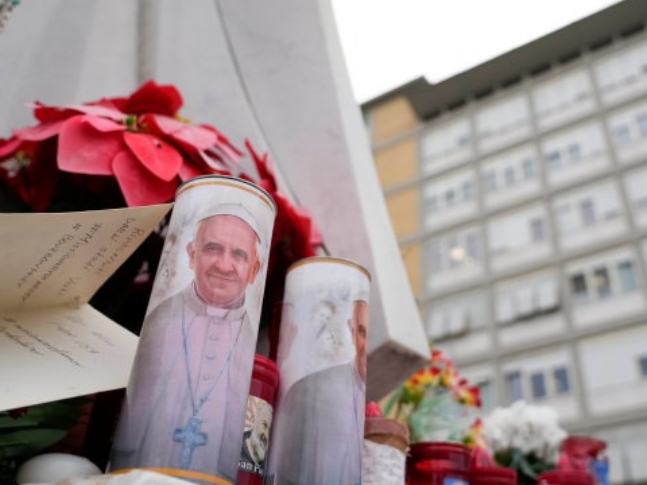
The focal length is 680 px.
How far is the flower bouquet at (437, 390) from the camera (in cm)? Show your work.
Edge pixels: (410, 376), (479, 443)
Physical size ≈ 14.1 cm
Size in the image = √((479 - 410)² + (443 - 376)²) = 96 px
Depth = focal length × physical size / size in the image = 680 × 14.1 / 96 = 99.9 cm
